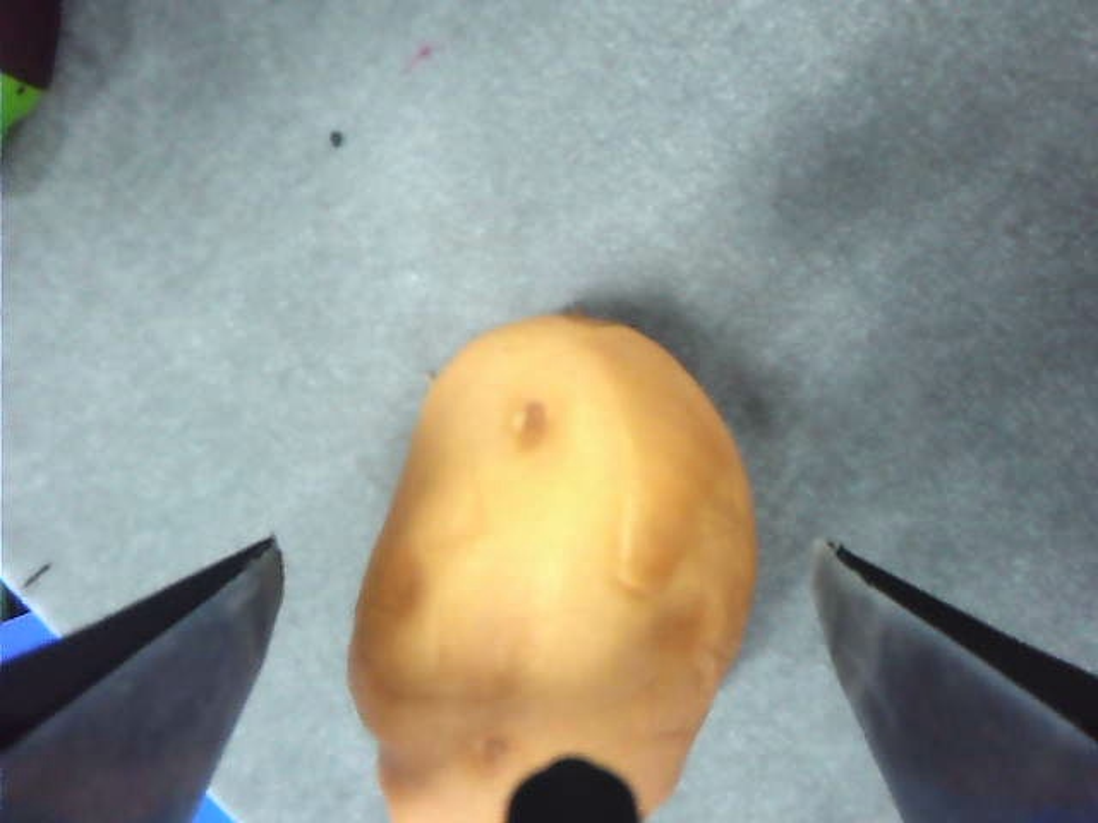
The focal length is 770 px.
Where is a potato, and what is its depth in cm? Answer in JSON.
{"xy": [555, 600], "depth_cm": 10.5}
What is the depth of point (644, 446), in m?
0.11
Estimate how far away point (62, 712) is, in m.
0.08
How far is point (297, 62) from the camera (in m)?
0.15
